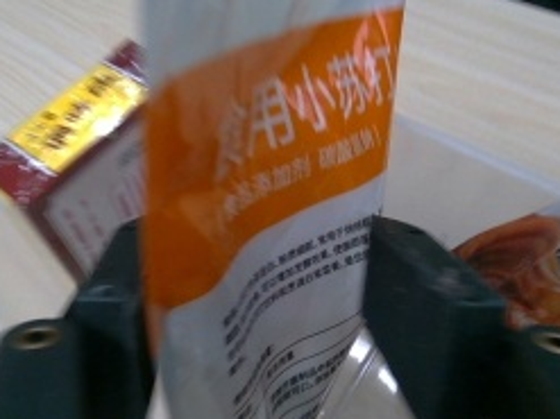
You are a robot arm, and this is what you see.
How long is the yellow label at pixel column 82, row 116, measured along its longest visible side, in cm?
3.5 cm
